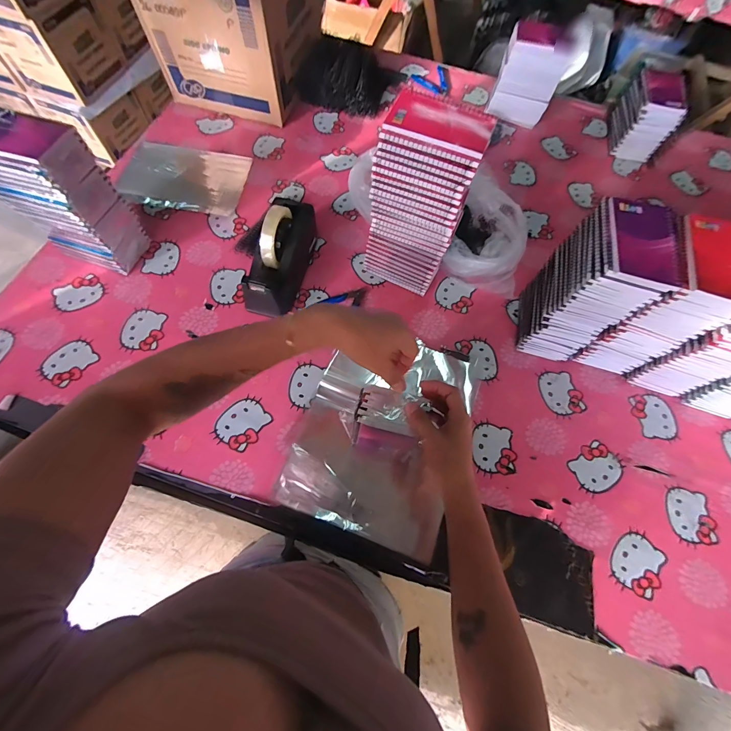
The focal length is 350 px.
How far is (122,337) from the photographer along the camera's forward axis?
0.611m

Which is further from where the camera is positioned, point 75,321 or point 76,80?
point 76,80

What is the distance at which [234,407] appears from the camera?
0.577 metres

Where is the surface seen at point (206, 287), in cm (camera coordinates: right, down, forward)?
(-30.5, -14.9, 66.4)

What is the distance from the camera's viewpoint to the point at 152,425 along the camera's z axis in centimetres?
32.4

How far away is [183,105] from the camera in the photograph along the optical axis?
85.8 cm

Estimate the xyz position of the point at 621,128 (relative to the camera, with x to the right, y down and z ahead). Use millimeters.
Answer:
(632, -586, 856)

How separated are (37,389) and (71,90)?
183.7cm

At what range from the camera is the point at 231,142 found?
84.9 centimetres

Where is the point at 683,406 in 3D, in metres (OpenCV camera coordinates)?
(0.566, 0.072, 0.618)

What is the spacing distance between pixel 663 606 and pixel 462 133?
0.713 metres

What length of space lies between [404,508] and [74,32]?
7.873 ft

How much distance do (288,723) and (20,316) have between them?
2.554ft

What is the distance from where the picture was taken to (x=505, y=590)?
0.355 metres

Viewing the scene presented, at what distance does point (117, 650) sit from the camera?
0.180 meters

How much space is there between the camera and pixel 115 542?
4.148 ft

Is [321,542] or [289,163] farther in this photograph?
[289,163]

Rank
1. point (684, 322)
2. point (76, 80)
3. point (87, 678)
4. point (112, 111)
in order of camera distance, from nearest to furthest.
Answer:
point (87, 678), point (684, 322), point (76, 80), point (112, 111)

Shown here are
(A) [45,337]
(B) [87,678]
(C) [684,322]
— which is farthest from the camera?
(A) [45,337]

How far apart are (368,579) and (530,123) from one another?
1170mm

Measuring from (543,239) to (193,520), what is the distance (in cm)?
146.4

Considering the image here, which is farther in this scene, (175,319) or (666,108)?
(666,108)

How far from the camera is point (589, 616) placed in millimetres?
493
